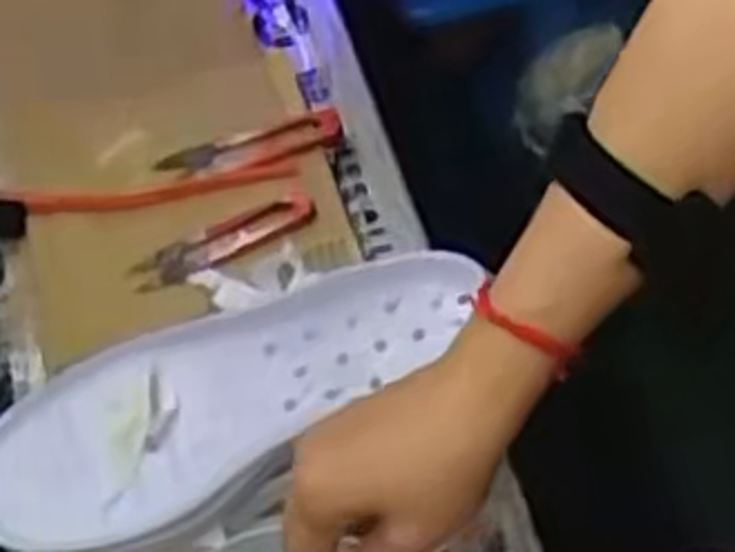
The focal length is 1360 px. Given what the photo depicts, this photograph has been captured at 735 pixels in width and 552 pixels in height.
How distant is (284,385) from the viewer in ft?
2.076

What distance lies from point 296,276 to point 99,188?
123 mm

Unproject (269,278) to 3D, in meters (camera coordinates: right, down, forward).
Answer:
(-0.049, 0.002, 0.700)

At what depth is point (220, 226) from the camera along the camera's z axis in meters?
0.712

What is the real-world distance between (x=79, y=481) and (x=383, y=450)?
0.560ft

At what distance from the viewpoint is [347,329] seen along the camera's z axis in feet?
2.119

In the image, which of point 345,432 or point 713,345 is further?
point 713,345

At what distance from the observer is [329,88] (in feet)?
2.488

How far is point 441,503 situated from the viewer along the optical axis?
1.628ft

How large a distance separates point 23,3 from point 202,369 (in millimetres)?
295

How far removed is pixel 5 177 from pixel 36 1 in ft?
0.421

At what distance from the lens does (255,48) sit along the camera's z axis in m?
0.779

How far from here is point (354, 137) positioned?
2.445ft

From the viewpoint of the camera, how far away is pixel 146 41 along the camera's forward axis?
2.588 feet

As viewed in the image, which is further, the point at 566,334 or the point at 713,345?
the point at 713,345

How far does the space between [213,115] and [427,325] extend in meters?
0.193

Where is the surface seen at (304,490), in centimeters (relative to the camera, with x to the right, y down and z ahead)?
(-2.3, 8.2, 51.6)

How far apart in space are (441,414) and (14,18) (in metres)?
0.435

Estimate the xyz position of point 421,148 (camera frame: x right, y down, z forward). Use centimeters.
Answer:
(4.5, -10.5, 112.7)

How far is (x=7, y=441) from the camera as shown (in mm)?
612
